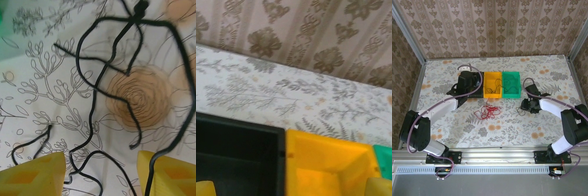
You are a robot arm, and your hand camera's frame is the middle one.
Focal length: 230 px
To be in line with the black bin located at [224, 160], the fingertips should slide 8 cm to the left.
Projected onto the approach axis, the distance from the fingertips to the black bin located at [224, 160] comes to 17 cm.
